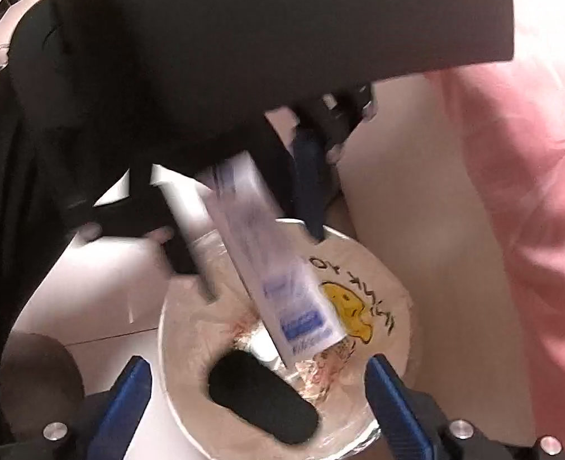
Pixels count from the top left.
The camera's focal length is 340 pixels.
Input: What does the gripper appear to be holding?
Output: It appears to be holding a slim white box with blue markings.
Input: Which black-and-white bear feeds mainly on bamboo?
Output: The giant panda
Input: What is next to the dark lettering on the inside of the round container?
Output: A yellow cartoon figure
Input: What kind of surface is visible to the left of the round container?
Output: A pale tiled floor
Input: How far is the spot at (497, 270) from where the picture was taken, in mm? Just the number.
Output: 235
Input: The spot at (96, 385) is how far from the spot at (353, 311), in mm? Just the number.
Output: 498
